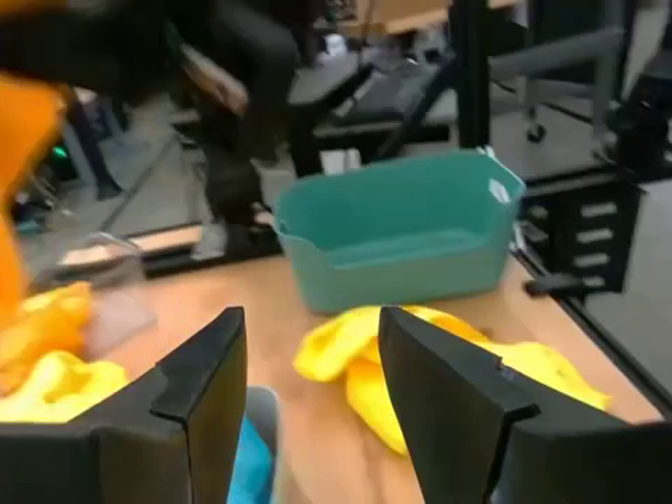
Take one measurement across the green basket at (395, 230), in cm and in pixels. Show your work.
Real size ≈ 24.5 cm
Edge pixels: (283, 246), (515, 217)
Size in the image = √((515 − 283)² + (246 − 217)²) = 234 px
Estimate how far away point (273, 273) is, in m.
0.674
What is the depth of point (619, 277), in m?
0.706
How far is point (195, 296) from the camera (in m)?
0.667
